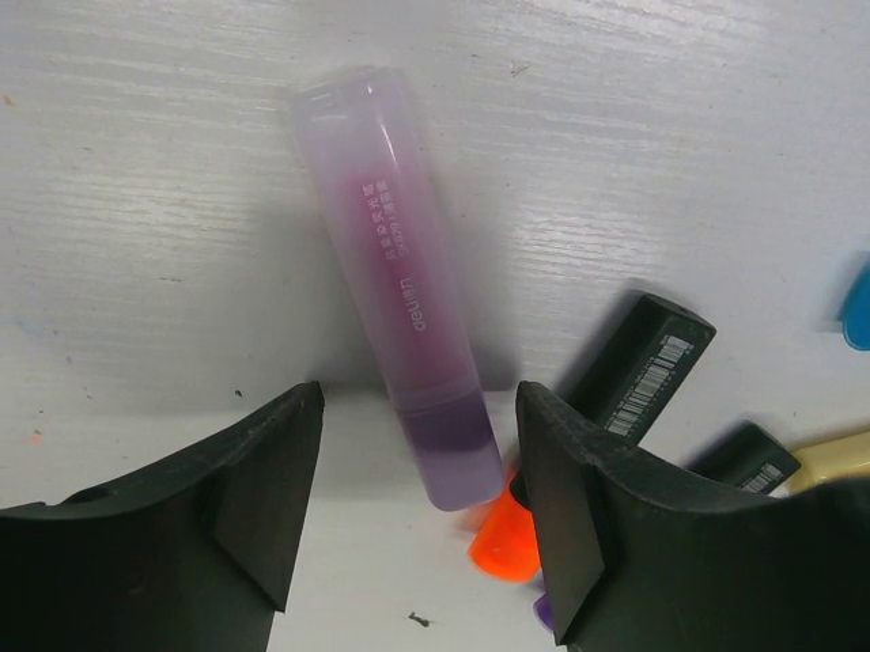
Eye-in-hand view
Prompt: Of the two, the lilac pen at column 358, row 139 and the orange cap at column 503, row 550, which one is farther back?
Response: the orange cap

Prompt: I'm wondering how far the orange cap at column 503, row 550 is from the stubby magenta plastic cap at column 449, row 433. Use metres.
Response: 0.057 m

Prompt: Measure the lilac pen at column 358, row 139 for me, longest side. Use metres.
Response: 0.116 m

